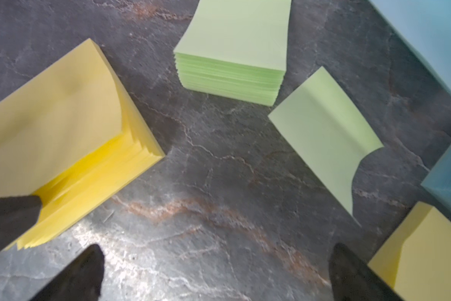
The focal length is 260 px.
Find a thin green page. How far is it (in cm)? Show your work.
Pixel: (317, 118)
Opposite edges: (307, 165), (363, 117)
Size in pixels = √((363 − 307)² + (165 − 117)²) = 74 px
Real size ≈ 4.0 cm
Depth = focal length × real size ÷ size in pixels = 260 × 4.0 ÷ 74 = 14.1 cm
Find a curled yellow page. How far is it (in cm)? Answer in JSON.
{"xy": [437, 270], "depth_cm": 12.2}
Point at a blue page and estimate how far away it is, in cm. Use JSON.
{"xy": [447, 37], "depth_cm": 14.1}
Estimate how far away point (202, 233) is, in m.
0.14
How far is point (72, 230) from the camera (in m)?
0.15
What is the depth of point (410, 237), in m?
0.13
